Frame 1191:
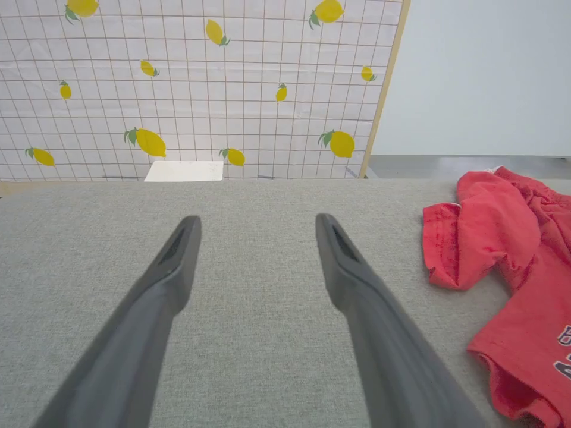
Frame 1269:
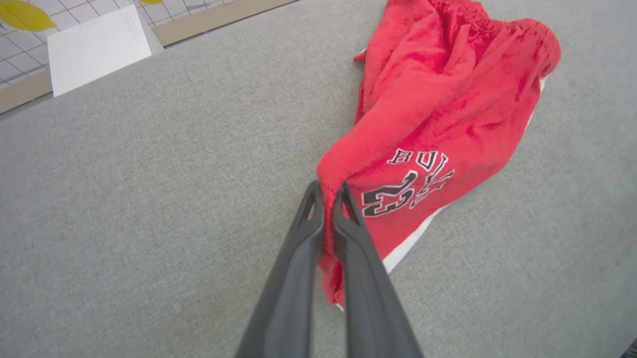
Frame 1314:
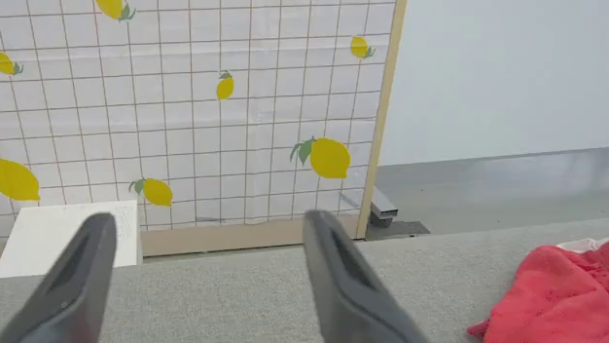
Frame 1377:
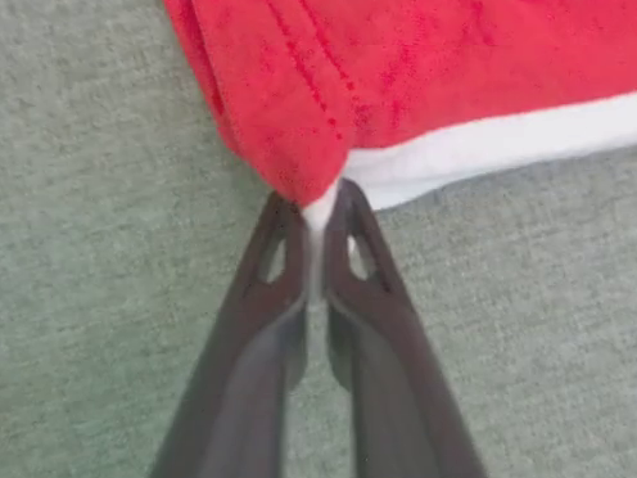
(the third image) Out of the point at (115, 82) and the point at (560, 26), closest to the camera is the point at (115, 82).
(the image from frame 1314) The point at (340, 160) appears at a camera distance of 968 mm.
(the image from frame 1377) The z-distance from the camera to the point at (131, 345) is 118 mm.
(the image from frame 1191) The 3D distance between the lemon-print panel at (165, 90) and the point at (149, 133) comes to 142 mm.
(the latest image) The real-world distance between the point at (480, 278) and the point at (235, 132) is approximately 55 mm.
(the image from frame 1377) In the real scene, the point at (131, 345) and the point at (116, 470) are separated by 23 mm, point to point.
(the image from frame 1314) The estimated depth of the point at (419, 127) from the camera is 1226 mm.
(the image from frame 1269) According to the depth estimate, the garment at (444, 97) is 175 mm from the camera.
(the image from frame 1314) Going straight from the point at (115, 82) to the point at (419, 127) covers 745 mm.
